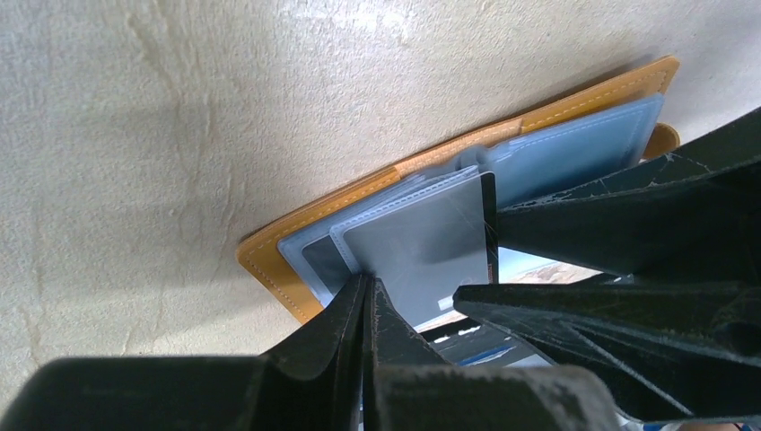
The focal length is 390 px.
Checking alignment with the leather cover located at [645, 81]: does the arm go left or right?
right
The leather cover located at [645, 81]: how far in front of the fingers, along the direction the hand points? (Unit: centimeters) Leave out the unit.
4.3
